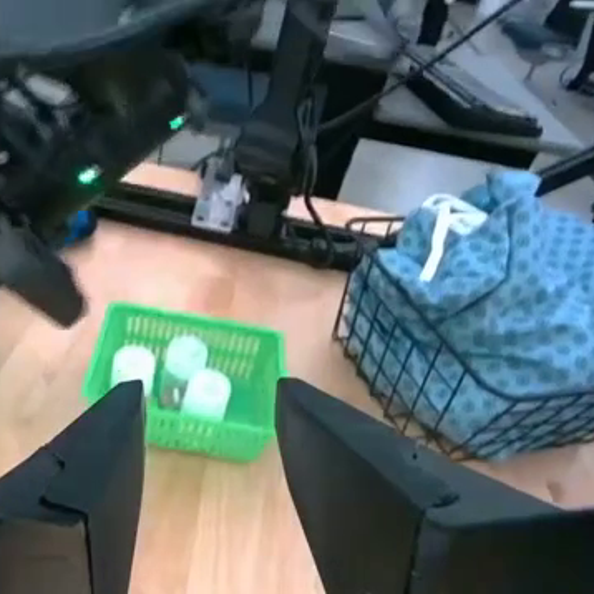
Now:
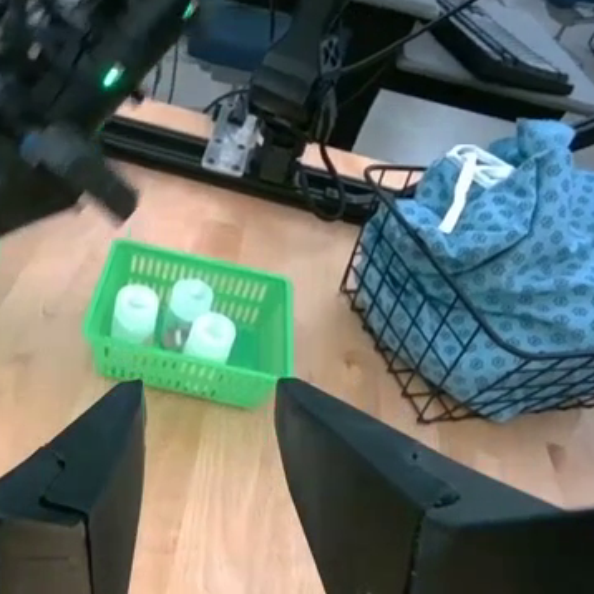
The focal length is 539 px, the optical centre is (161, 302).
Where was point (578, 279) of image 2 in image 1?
[558, 319]
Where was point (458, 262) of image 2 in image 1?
[441, 309]
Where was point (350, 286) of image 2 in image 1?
[342, 333]
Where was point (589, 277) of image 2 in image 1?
[569, 316]
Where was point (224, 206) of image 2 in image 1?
[216, 262]
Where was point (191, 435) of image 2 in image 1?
[193, 489]
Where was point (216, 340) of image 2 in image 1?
[212, 397]
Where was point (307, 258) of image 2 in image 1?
[299, 307]
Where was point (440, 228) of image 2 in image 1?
[421, 276]
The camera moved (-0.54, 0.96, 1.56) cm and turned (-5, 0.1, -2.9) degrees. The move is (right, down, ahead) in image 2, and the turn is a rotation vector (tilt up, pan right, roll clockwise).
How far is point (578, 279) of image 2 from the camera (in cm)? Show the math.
In image 1: (558, 319)
Lens distortion: small
Without the rotation = (558, 319) rotated by (5, -0.1, 2.9) degrees = (556, 292)
Parallax in x = 556 − 578 = -22 px
Pixels from centre = 556 − 161 = 395 px
Depth = (focal length × move right − pixels from centre × move ahead) ÷ parallax = (539 × (-0.54) − 395 × 1.56) ÷ (-22) = (-291.06 − 616.2) ÷ (-22) = -907.26 ÷ (-22) = 41.2 cm
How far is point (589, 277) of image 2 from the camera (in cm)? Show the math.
In image 1: (569, 316)
Lens distortion: too large to triangulate
Estimated depth ≈ 40.6 cm
